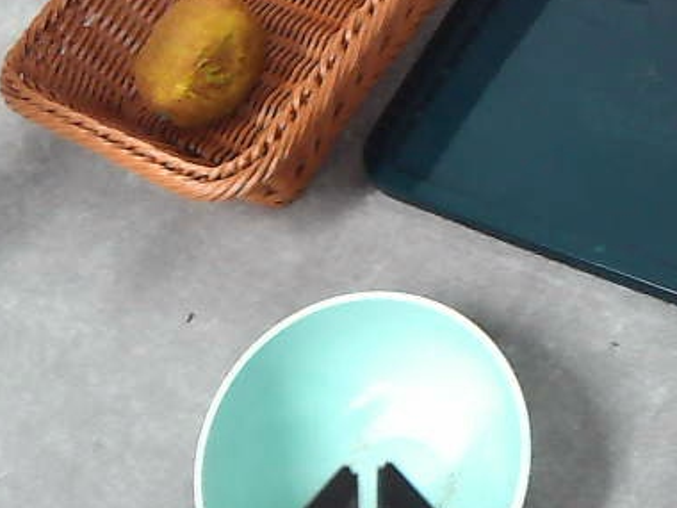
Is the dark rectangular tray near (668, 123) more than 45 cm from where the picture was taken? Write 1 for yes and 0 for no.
0
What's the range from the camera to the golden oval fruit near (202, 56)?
39.7 cm.
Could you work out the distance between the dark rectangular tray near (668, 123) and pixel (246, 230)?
20.2 cm.
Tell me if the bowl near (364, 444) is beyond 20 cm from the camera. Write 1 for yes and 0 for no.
1
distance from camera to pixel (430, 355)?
31.7 cm.
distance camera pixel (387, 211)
38.1 cm.
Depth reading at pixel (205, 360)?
37.4 cm.
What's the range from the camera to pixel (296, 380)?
31.7 cm.
